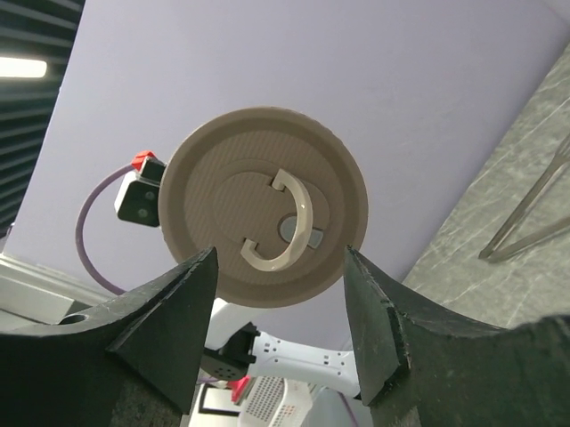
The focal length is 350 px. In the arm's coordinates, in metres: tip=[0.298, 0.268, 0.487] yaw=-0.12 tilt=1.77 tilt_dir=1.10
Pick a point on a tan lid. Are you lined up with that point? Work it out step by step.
Tan lid: pixel (218, 200)
Going straight down, the gripper lands: right of the image
Gap right in the image ≈ -0.016 m
Gap up in the image ≈ 0.052 m
Image right, in the arm's axes = (cos(yaw), sin(yaw)) = (cos(-0.12), sin(-0.12)) = (0.993, -0.120)
Image up, in the arm's axes = (-sin(yaw), cos(yaw)) = (0.120, 0.993)
Move = gap right · image right + gap up · image up = -0.016 · (0.993, -0.120) + 0.052 · (0.120, 0.993) = (-0.010, 0.054) m
Target = tip + move = (0.298, 0.268) + (-0.010, 0.054) = (0.288, 0.322) m
Distance to move = √((-0.010)² + 0.054²) = 0.055 m
Lined up (within 0.02 m)? 0.055 ≥ 0.02, so no
